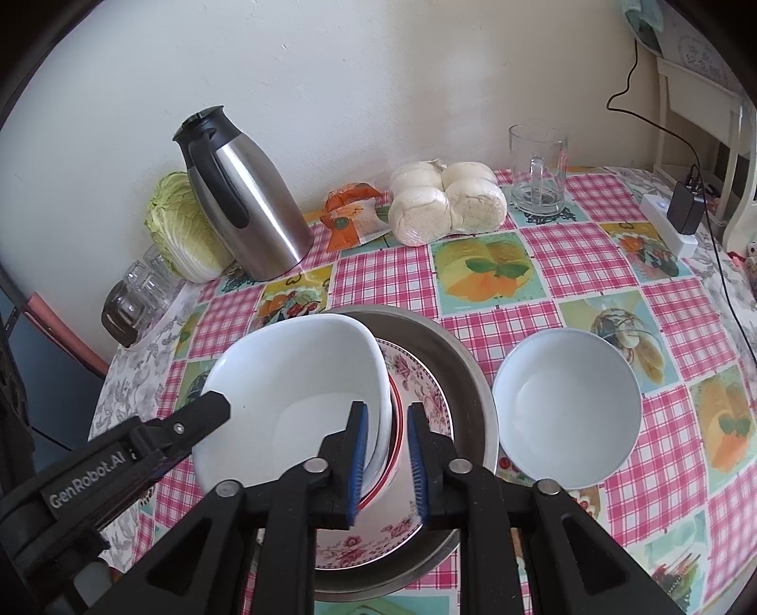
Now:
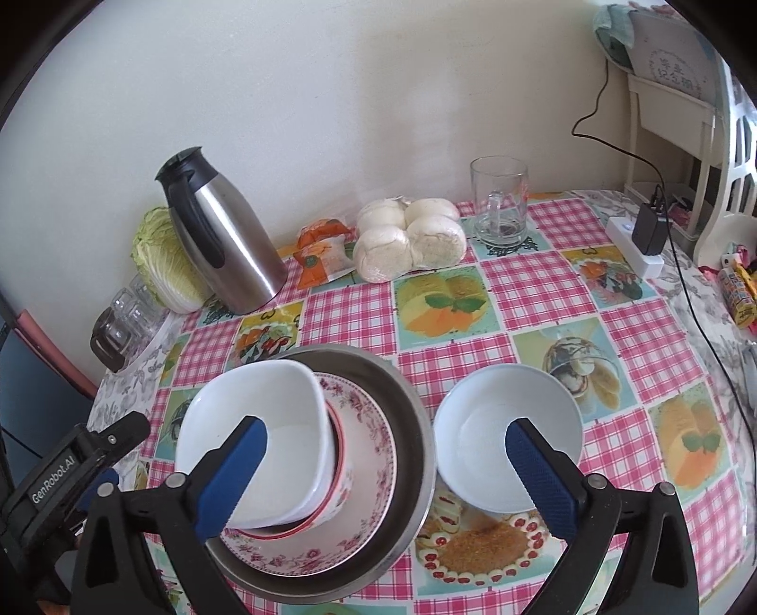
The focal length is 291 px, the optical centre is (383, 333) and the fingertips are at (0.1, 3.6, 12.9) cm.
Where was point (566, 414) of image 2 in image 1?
[624, 383]
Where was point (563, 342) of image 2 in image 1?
[608, 313]
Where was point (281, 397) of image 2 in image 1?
[327, 356]
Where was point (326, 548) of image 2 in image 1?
[368, 535]
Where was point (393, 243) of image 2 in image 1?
[432, 203]
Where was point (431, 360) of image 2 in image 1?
[476, 326]
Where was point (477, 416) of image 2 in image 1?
[534, 384]
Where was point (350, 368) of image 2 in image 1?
[394, 330]
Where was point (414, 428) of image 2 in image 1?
[471, 396]
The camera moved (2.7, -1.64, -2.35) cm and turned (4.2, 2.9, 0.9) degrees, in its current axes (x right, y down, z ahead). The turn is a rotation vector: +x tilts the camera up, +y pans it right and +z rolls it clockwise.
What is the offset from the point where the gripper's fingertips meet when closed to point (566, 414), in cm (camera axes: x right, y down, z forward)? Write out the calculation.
In image 1: (624, 383)
Lens distortion: too large to triangulate
Depth ≈ 18.3 cm
Right of the camera ≈ 13.9 cm
Down from the camera ≈ 6.1 cm
Offset = (right, down, depth) − fingertips = (13.9, 6.1, 18.3) − (0.1, 3.6, 12.9) = (13.8, 2.5, 5.4) cm
Between the fingers? no
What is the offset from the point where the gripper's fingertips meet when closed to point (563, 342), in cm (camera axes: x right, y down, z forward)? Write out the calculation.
In image 1: (608, 313)
Lens distortion: too large to triangulate
Depth ≈ 27.0 cm
Right of the camera ≈ 19.3 cm
Down from the camera ≈ 0.9 cm
Offset = (right, down, depth) − fingertips = (19.3, 0.9, 27.0) − (0.1, 3.6, 12.9) = (19.2, -2.7, 14.1) cm
Between the fingers? no
